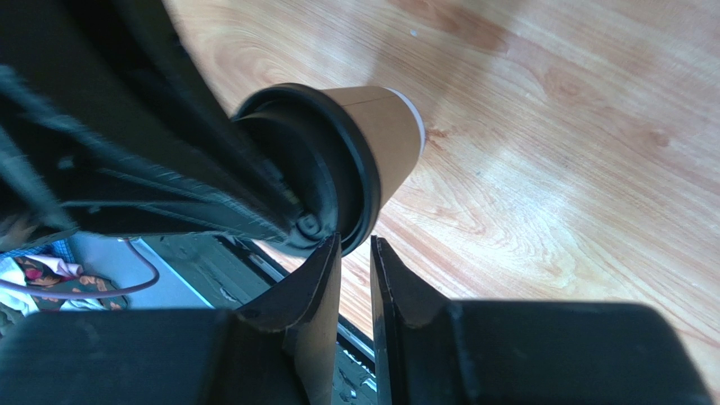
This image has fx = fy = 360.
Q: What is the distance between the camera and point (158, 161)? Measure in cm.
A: About 10.7 centimetres.
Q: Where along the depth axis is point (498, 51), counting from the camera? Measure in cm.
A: About 18.8 centimetres.
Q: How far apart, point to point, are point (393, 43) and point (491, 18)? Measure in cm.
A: About 5.7 centimetres.
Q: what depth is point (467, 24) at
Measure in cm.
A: About 19.1 centimetres.
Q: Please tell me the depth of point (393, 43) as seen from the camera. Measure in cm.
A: About 21.6 centimetres.
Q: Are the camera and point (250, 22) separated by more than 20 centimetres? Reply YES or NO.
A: YES.
